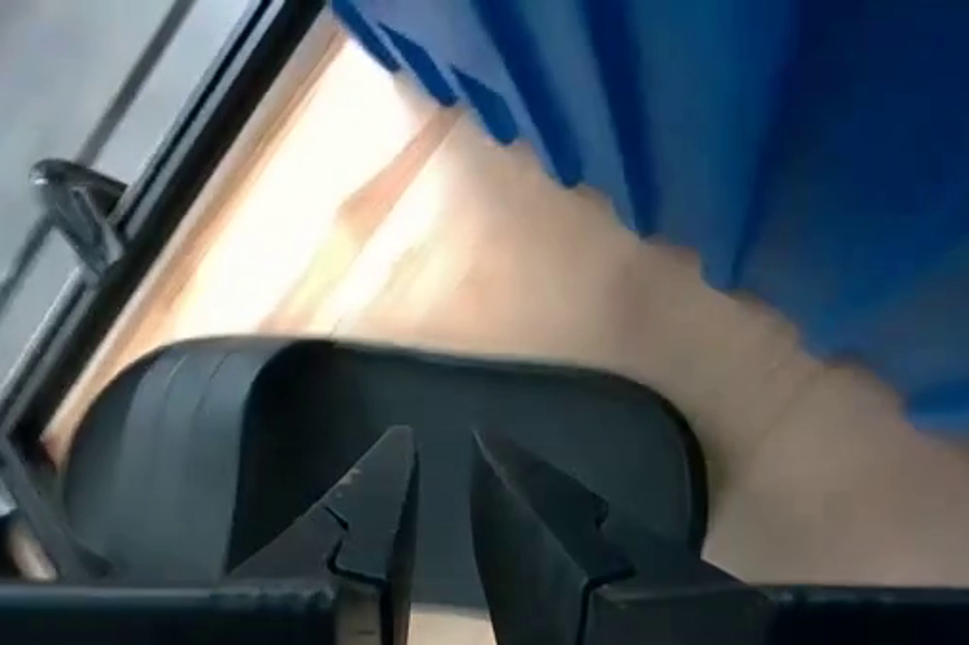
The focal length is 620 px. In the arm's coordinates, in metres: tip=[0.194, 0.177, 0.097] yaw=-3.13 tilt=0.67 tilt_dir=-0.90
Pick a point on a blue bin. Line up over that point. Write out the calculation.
Blue bin: pixel (783, 125)
Spot straight below the gripper: (576, 457)
Offset right in the picture ≈ 0.056 m
Offset up in the picture ≈ 0.051 m
Picture right, in the arm's axes = (cos(yaw), sin(yaw)) = (cos(-3.13), sin(-3.13)) = (-1.000, -0.012)
Picture up, in the arm's axes = (-sin(yaw), cos(yaw)) = (0.012, -1.000)
Move = offset right * picture right + offset up * picture up = 0.056 * (-1.000, -0.012) + 0.051 * (0.012, -1.000) = (-0.055, -0.052) m
Target = tip + move = (0.194, 0.177) + (-0.055, -0.052) = (0.139, 0.125) m
Distance to move = sqrt((-0.055)^2 + (-0.052)^2) = 0.076 m
Lined up before moving (within 0.02 m)? 0.076 >= 0.02, so no
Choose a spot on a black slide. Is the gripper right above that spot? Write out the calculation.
Black slide: pixel (233, 423)
Spot straight below the gripper: (576, 457)
Offset right in the picture ≈ -0.097 m
Offset up in the picture ≈ 0.011 m
Picture right, in the arm's axes = (cos(yaw), sin(yaw)) = (cos(-3.13), sin(-3.13)) = (-1.000, -0.012)
Picture up, in the arm's axes = (-sin(yaw), cos(yaw)) = (0.012, -1.000)
Move = offset right * picture right + offset up * picture up = -0.097 * (-1.000, -0.012) + 0.011 * (0.012, -1.000) = (0.097, -0.010) m
Target = tip + move = (0.194, 0.177) + (0.097, -0.010) = (0.291, 0.167) m
Distance to move = sqrt(0.097^2 + (-0.010)^2) = 0.098 m
Lined up (within 0.02 m)? 0.098 >= 0.02, so no
